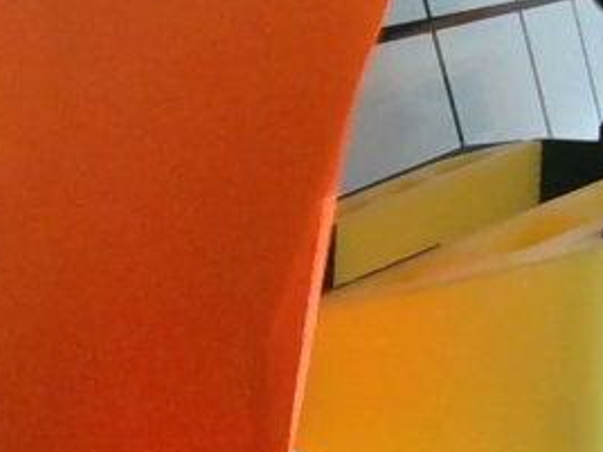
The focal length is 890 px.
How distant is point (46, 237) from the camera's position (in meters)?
0.108

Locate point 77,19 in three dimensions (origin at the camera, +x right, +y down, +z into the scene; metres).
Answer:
(-0.031, -0.028, 0.120)

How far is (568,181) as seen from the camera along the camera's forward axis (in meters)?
0.152

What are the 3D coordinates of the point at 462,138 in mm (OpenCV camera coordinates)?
(46, -25, 262)

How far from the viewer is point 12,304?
0.102m

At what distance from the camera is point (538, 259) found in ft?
0.277

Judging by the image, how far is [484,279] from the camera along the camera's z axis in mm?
86

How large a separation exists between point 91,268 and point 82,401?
0.017 meters

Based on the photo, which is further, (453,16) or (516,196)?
(453,16)

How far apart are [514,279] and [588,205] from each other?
2.0 cm

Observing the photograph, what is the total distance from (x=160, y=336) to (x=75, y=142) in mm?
27

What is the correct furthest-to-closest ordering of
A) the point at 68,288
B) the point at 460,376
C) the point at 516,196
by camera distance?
the point at 516,196 → the point at 68,288 → the point at 460,376

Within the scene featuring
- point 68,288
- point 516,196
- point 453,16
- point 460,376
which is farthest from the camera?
point 453,16

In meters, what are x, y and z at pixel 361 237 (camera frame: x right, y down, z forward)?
(0.009, 0.002, 0.137)

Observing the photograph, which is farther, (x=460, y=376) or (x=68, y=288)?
(x=68, y=288)

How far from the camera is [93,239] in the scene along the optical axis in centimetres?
11.2

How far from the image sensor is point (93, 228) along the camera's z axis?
11.3 centimetres

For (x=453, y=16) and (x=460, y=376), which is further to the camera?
(x=453, y=16)

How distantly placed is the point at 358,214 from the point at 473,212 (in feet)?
0.065

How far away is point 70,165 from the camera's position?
113 mm

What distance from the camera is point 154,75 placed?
0.126 meters

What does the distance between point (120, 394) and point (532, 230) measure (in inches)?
2.09

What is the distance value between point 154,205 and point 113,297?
0.048 ft
